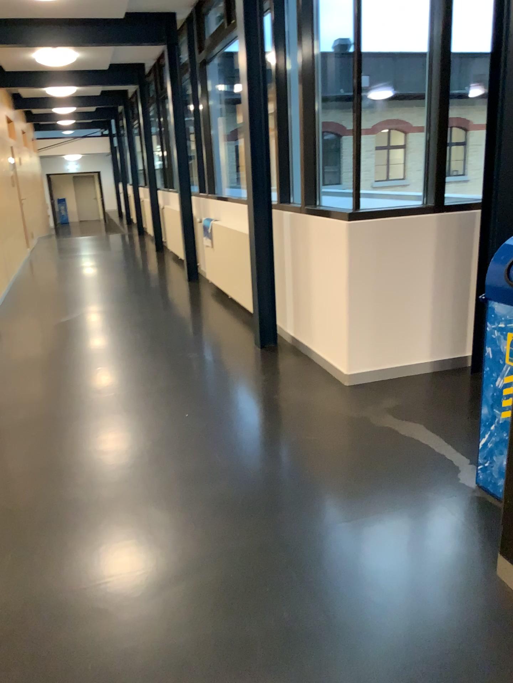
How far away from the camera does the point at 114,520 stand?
239 centimetres

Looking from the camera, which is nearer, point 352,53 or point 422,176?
point 352,53

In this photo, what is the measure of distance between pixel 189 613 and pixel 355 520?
79 cm

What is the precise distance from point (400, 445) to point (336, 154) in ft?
8.43

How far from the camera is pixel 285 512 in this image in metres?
2.39

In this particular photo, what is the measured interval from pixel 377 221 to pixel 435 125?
0.68 meters

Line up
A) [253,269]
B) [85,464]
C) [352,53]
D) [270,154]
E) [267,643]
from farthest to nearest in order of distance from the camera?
[253,269]
[270,154]
[352,53]
[85,464]
[267,643]

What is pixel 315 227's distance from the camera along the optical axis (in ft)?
12.5

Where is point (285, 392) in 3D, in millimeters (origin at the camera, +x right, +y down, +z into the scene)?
(198, 378, 3674)

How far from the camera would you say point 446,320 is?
383cm

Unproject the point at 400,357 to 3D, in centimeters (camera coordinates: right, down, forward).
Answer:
(98, 16, 381)

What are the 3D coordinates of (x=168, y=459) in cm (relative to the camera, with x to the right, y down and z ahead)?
(-45, 64, 290)

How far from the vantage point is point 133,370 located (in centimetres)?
417

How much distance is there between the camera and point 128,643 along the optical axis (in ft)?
5.77

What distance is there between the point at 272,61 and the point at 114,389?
2.53m

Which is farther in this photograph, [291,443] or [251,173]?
[251,173]

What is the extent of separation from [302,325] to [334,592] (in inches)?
102

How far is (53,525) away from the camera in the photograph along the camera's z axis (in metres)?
2.38

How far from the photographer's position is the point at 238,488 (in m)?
2.59

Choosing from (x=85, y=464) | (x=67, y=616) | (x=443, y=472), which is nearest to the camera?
(x=67, y=616)

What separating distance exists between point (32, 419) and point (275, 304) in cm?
205

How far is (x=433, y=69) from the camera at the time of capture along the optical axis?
3371mm

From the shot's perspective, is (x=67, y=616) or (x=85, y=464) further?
(x=85, y=464)
